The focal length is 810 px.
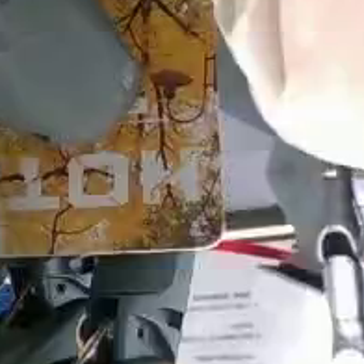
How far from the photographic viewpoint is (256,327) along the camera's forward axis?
7318 millimetres

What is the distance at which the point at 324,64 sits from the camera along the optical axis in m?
0.713

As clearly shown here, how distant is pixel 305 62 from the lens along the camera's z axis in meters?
0.722

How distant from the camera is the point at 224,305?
745.3cm

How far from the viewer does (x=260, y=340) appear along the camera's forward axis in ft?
23.895

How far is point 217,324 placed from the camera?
745.0cm
